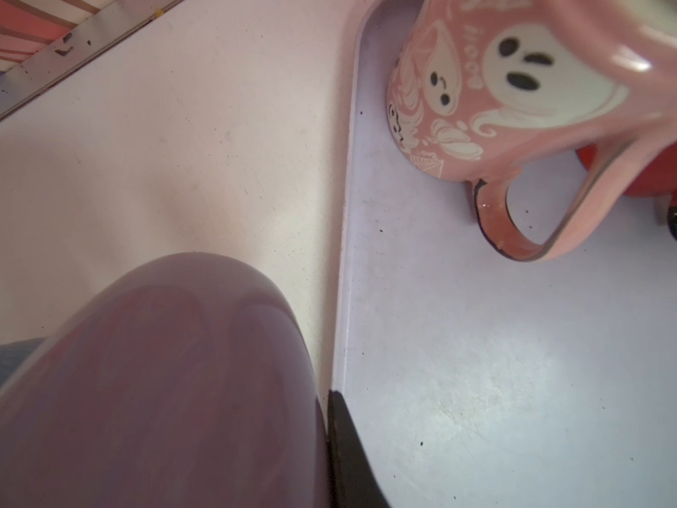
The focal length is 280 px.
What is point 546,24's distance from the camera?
6.7 cm

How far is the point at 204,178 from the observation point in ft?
0.556

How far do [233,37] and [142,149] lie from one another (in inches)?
3.36

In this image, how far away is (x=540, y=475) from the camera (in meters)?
0.193

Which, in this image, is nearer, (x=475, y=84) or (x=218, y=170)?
(x=475, y=84)

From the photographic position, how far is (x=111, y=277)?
17.0 centimetres

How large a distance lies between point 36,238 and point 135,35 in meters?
0.134

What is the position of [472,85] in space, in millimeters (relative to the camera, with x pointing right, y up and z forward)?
(43, 51, 95)

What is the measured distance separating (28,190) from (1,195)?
0.018 m

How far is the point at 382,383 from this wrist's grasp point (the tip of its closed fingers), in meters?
0.099

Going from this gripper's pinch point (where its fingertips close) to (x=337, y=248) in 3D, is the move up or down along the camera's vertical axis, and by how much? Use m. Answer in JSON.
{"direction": "up", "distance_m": 0.053}

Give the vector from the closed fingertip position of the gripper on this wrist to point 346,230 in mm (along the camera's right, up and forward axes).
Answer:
(13, 62, 75)

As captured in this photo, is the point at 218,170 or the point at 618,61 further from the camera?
the point at 218,170

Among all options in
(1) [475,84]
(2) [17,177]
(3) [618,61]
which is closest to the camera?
(3) [618,61]

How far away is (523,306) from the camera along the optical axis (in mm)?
185

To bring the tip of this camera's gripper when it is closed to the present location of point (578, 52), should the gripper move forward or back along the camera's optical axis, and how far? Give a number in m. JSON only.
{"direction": "back", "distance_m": 0.028}

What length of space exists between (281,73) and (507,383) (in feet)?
0.745

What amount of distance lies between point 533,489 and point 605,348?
0.095 meters

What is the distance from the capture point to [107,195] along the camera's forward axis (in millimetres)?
166

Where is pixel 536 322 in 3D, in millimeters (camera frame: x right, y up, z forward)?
(120, -39, 186)

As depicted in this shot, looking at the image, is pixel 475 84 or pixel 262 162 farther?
pixel 262 162

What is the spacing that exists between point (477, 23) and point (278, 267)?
139 millimetres

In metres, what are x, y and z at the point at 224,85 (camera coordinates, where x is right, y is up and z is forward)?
(-0.070, 0.097, 0.167)

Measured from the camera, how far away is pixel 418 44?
0.115 meters

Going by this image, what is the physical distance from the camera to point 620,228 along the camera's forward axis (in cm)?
18.5

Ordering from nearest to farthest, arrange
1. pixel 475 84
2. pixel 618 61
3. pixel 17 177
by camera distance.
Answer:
pixel 618 61
pixel 475 84
pixel 17 177

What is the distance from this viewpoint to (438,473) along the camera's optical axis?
0.621ft
